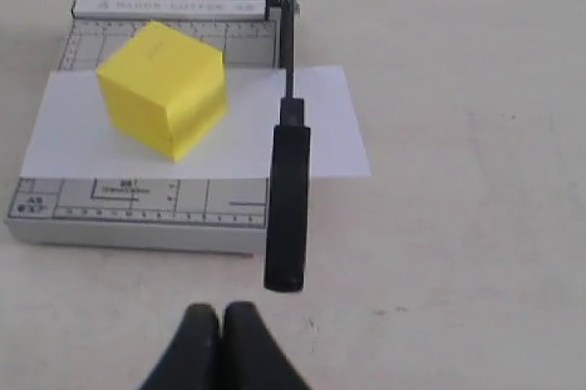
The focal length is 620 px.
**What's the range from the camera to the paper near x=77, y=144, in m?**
0.446 m

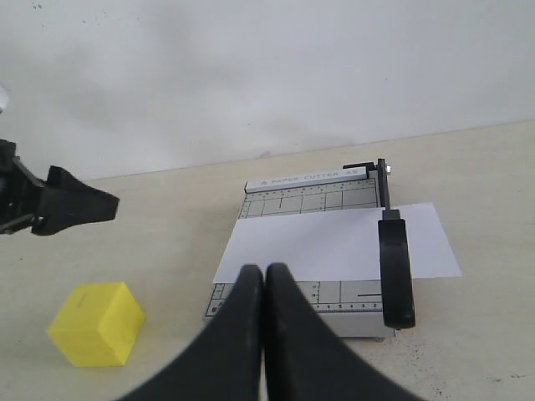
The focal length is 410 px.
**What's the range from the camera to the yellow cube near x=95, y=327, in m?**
0.402 m

